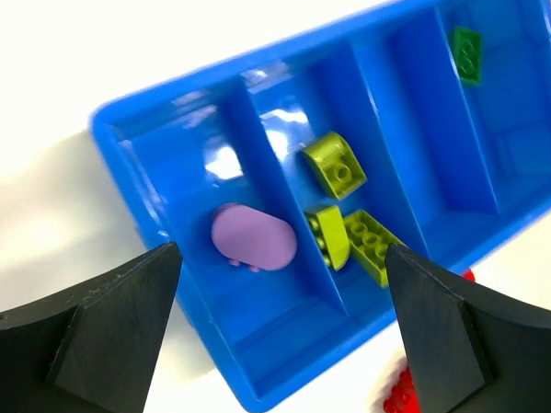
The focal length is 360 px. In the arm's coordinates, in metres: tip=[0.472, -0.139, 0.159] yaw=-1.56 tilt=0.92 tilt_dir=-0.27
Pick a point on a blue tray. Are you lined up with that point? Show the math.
Blue tray: pixel (464, 164)
Spot straight below the gripper: (234, 232)
Offset right in the image ~ 0.203 m
Offset up in the image ~ 0.054 m
Image right, in the arm's axes = (cos(yaw), sin(yaw)) = (cos(-1.56), sin(-1.56)) = (0.011, -1.000)
Image up, in the arm's axes = (-sin(yaw), cos(yaw)) = (1.000, 0.011)
Move = offset right * image right + offset up * image up = 0.203 * (0.011, -1.000) + 0.054 * (1.000, 0.011) = (0.056, -0.202) m
Goal = tip + move = (0.472, -0.139) + (0.056, -0.202) = (0.528, -0.341) m
Distance to move = sqrt(0.056**2 + (-0.202)**2) = 0.210 m
Lined up (within 0.02 m)? 0.210 >= 0.02, so no
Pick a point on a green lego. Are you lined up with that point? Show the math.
Green lego: pixel (338, 171)
Spot straight below the gripper: (234, 232)
Offset right in the image ~ 0.090 m
Offset up in the image ~ 0.046 m
Image right, in the arm's axes = (cos(yaw), sin(yaw)) = (cos(-1.56), sin(-1.56)) = (0.011, -1.000)
Image up, in the arm's axes = (-sin(yaw), cos(yaw)) = (1.000, 0.011)
Move = offset right * image right + offset up * image up = 0.090 * (0.011, -1.000) + 0.046 * (1.000, 0.011) = (0.047, -0.089) m
Goal = tip + move = (0.472, -0.139) + (0.047, -0.089) = (0.519, -0.228) m
Distance to move = sqrt(0.047**2 + (-0.089)**2) = 0.101 m
Lined up (within 0.02 m)? 0.101 >= 0.02, so no
